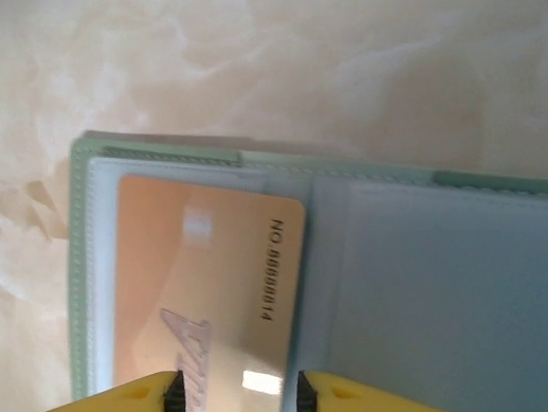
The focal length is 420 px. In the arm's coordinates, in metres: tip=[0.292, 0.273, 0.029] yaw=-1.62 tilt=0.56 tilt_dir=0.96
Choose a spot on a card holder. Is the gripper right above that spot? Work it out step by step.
Card holder: at (440, 293)
Going straight down, the gripper lands at: (263, 369)
Gap right in the picture ≈ 0.038 m
Gap up in the picture ≈ 0.025 m
Picture right, in the arm's axes = (cos(yaw), sin(yaw)) = (cos(-1.62), sin(-1.62)) = (-0.049, -0.999)
Picture up, in the arm's axes = (-sin(yaw), cos(yaw)) = (0.999, -0.049)
Move = gap right × picture right + gap up × picture up = 0.038 × (-0.049, -0.999) + 0.025 × (0.999, -0.049) = (0.023, -0.039) m
Target = tip + move = (0.292, 0.273) + (0.023, -0.039) = (0.315, 0.234) m
Length of the move = √(0.023² + (-0.039)²) = 0.045 m
Lined up (within 0.02 m)? 0.045 ≥ 0.02, so no
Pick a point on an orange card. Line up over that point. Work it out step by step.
Orange card: at (197, 283)
Going straight down, the gripper lands at: (263, 369)
Gap right in the picture ≈ -0.019 m
Gap up in the picture ≈ 0.020 m
Picture right, in the arm's axes = (cos(yaw), sin(yaw)) = (cos(-1.62), sin(-1.62)) = (-0.049, -0.999)
Picture up, in the arm's axes = (-sin(yaw), cos(yaw)) = (0.999, -0.049)
Move = gap right × picture right + gap up × picture up = -0.019 × (-0.049, -0.999) + 0.020 × (0.999, -0.049) = (0.021, 0.018) m
Target = tip + move = (0.292, 0.273) + (0.021, 0.018) = (0.313, 0.291) m
Length of the move = √(0.021² + 0.018²) = 0.028 m
Lined up before moving (within 0.02 m)? 0.028 ≥ 0.02, so no
